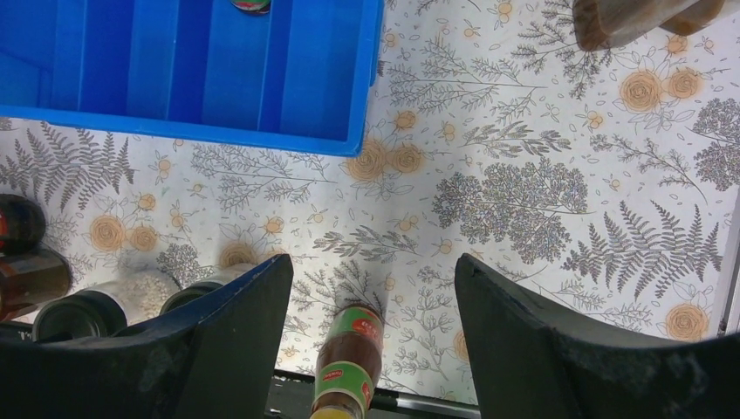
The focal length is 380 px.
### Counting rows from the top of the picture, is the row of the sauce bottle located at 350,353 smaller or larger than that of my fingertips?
larger

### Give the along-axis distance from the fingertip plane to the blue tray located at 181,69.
approximately 239 millimeters

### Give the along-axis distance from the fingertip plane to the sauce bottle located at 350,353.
approximately 17 millimeters

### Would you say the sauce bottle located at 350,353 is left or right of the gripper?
left

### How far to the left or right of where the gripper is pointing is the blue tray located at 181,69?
left by 176 millimeters

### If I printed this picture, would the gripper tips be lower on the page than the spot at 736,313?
no

